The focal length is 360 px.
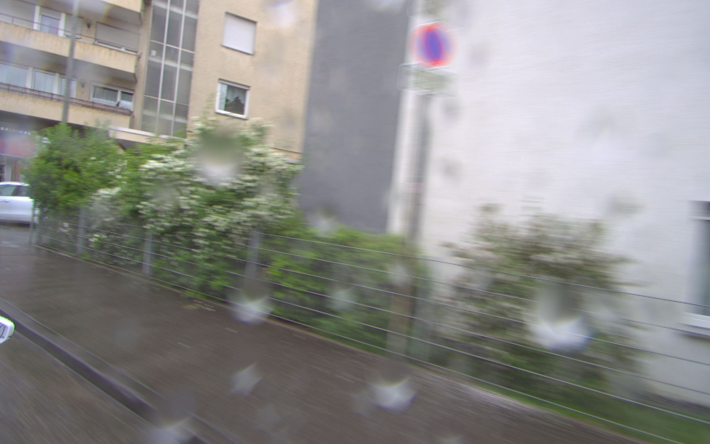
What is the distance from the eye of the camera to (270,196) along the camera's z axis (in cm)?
509

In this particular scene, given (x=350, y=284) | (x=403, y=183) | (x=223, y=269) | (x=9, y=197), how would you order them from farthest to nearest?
(x=9, y=197)
(x=403, y=183)
(x=223, y=269)
(x=350, y=284)

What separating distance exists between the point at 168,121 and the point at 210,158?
16938 mm

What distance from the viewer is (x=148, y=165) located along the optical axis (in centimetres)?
562

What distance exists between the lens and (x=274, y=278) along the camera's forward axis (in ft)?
15.7

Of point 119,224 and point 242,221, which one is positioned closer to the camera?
point 242,221

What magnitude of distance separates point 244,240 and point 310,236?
40.9 inches

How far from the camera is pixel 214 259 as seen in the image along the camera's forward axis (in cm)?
554

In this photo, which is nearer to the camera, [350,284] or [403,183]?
[350,284]

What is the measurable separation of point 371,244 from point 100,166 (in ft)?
20.2

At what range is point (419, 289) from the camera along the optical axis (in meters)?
4.19

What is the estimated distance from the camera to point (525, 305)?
3.48 metres

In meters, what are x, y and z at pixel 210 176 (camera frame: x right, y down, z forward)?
(-2.37, -0.87, 5.93)

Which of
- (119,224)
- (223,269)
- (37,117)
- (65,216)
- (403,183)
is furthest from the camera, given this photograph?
(37,117)

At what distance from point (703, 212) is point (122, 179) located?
986 centimetres

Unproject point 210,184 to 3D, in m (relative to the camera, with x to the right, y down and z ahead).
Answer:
(-2.40, -0.75, 5.99)

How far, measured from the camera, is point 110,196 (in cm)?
698

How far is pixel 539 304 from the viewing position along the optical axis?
3.47m

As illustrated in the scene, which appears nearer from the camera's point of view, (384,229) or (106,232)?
(384,229)

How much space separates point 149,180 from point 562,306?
5.81m

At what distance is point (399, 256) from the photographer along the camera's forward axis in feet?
14.7

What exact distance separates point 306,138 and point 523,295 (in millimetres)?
5055

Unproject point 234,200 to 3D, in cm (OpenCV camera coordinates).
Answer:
(-173, -42, 516)
